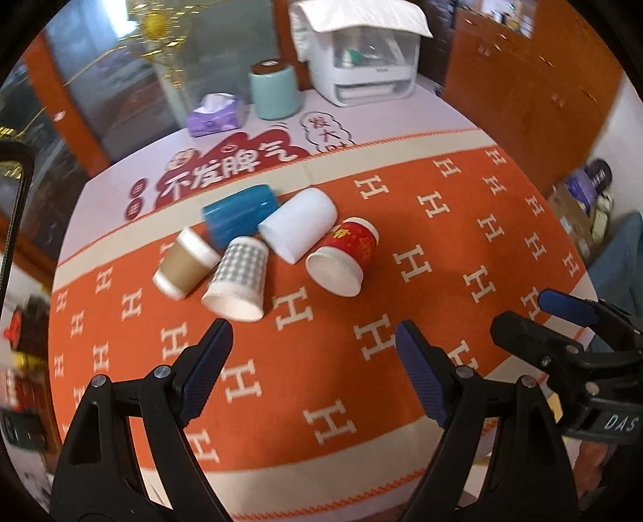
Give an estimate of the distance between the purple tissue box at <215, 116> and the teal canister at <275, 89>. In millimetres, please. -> Roughly 157 mm.
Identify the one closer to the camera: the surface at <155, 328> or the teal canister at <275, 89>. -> The surface at <155, 328>.
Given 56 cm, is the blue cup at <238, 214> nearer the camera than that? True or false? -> True.
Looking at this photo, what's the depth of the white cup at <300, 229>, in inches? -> Roughly 12.1 in.
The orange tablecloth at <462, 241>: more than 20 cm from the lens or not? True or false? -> True.
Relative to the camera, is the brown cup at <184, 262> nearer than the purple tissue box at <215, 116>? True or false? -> True.
